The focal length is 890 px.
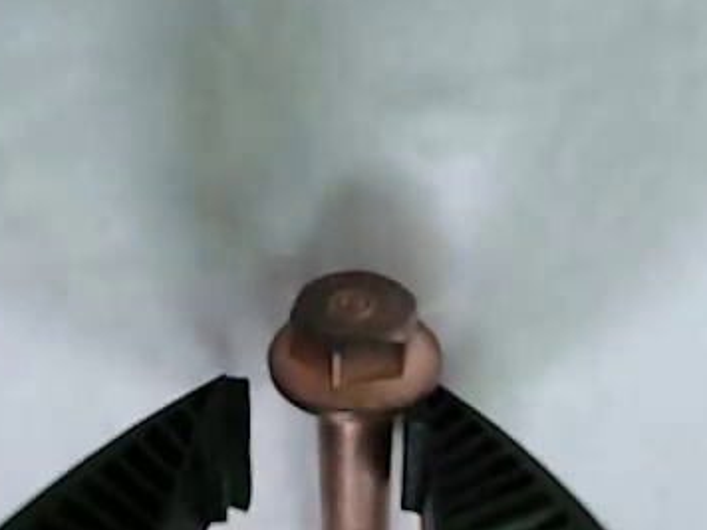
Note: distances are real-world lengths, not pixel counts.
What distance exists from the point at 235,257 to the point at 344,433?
0.091 feet

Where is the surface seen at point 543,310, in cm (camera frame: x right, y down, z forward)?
(2.4, 0.6, 11.4)

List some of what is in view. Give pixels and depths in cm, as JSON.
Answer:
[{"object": "copper bolt", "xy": [352, 399], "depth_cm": 11.4}]

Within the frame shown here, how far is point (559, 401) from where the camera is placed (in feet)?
0.396

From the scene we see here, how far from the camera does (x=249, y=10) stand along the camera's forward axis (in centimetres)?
9.8

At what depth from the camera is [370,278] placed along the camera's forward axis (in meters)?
0.115

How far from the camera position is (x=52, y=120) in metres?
0.107

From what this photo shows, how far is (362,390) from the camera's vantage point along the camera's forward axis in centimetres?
11.4

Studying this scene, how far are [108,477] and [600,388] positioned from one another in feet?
0.208

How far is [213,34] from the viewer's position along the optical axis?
0.100 meters

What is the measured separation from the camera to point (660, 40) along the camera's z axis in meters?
0.097

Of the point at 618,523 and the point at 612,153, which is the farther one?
the point at 618,523

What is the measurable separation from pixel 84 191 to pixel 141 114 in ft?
0.045

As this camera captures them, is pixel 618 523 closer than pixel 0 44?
No

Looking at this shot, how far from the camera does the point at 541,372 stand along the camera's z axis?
11.9 centimetres

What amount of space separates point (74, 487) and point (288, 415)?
3.6cm

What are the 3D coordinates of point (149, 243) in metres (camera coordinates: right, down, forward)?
(-0.026, -0.003, 0.114)
